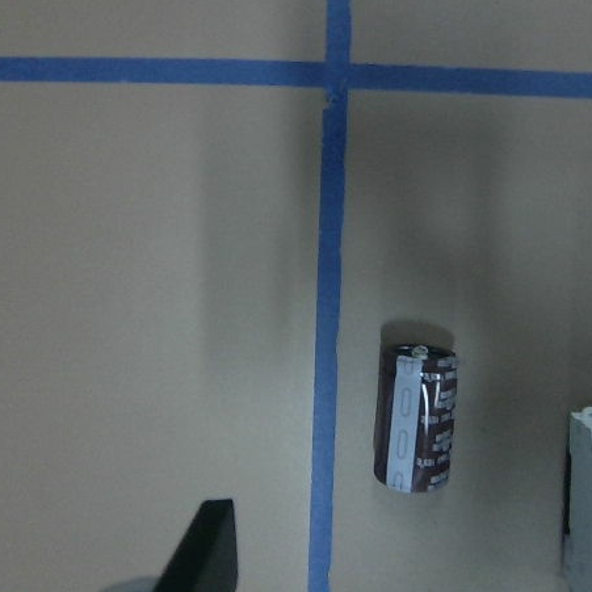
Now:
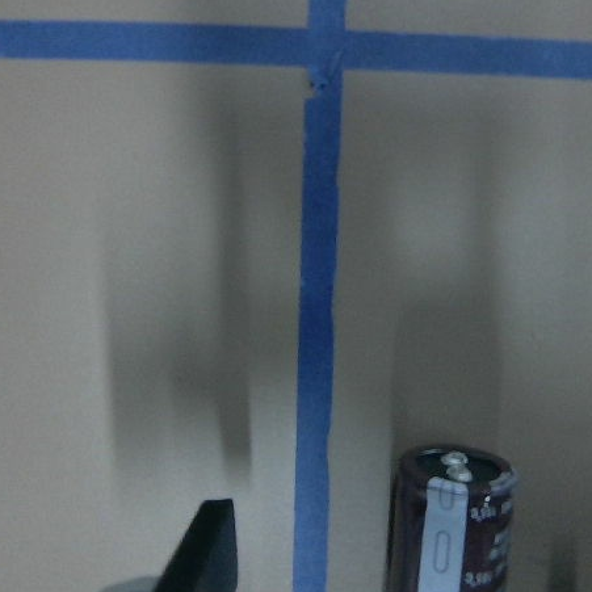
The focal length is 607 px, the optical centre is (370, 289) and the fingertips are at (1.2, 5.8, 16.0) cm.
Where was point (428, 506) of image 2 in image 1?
[397, 373]
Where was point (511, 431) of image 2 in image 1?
[461, 337]
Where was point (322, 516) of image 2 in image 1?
[332, 392]
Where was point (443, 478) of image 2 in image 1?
[407, 356]
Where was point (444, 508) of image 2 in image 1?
[407, 373]
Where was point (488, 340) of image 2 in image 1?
[446, 274]
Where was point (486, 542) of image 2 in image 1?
[434, 396]
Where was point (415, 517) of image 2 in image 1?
[390, 382]
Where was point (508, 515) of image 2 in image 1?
[452, 382]
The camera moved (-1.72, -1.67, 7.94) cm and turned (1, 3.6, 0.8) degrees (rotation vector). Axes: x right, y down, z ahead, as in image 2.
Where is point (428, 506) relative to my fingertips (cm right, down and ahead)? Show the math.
Same point in image 1: (397, 373)
Lens distortion: small
Without the rotation = (397, 373) rotated by (-1, -3.6, -0.8) degrees = (360, 384)
Parallax in y = 384 − 506 = -122 px
Pixels from centre = 384 − 289 = 95 px
Depth = (focal length × move down − pixels from centre × move ahead) ÷ parallax = (607 × (-1.67) − 95 × 7.94) ÷ (-122) = (-1013.69 − 754.3) ÷ (-122) = -1767.99 ÷ (-122) = 14.5 cm
Right of the camera = (x − centre x) × depth ÷ focal length = (428 − 370) × 14.5 ÷ 607 = 1.4 cm
Down from the camera = (y − centre y) × depth ÷ focal length = (506 − 289) × 14.5 ÷ 607 = 5.2 cm
From the fingertips = (right, down, depth) − fingertips = (1.4, 5.2, 14.5) − (1.2, 5.8, 16.0) = (0.2, -0.6, -1.5) cm
Is that point where the fingertips would close? yes
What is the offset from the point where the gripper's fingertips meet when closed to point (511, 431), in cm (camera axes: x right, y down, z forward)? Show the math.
Same point in image 1: (461, 337)
Lens distortion: small
Without the rotation = (461, 337) rotated by (-1, -3.6, -0.8) degrees = (423, 346)
Parallax in x = 423 − 511 = -88 px
Pixels from centre = 423 − 370 = 53 px
Depth = (focal length × move right − pixels from centre × move ahead) ÷ parallax = (607 × (-1.72) − 53 × 7.94) ÷ (-88) = (-1044.04 − 420.82) ÷ (-88) = -1464.86 ÷ (-88) = 16.6 cm
Right of the camera = (x − centre x) × depth ÷ focal length = (511 − 370) × 16.6 ÷ 607 = 3.9 cm
Down from the camera = (y − centre y) × depth ÷ focal length = (431 − 289) × 16.6 ÷ 607 = 3.9 cm
From the fingertips = (right, down, depth) − fingertips = (3.9, 3.9, 16.6) − (1.2, 5.8, 16.0) = (2.7, -1.9, 0.6) cm
Is that point where the fingertips would close? no
